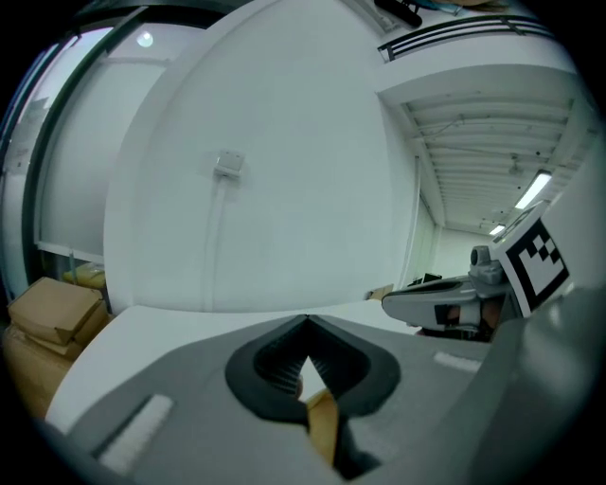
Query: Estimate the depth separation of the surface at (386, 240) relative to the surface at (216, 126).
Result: The surface at (386, 240) is more remote from the camera than the surface at (216, 126) by 0.713 m.
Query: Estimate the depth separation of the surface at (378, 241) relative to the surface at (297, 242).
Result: The surface at (378, 241) is more remote from the camera than the surface at (297, 242) by 0.379 m.
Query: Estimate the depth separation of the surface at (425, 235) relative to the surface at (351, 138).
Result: The surface at (425, 235) is more remote from the camera than the surface at (351, 138) by 1.841 m.
